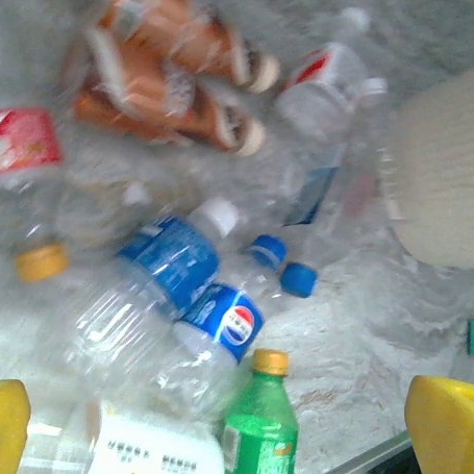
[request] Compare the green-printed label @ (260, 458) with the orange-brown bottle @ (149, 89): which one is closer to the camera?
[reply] The orange-brown bottle
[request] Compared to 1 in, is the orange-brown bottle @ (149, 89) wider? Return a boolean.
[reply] True
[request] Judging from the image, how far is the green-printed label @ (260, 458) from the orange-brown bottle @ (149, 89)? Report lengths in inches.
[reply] 10.8 in
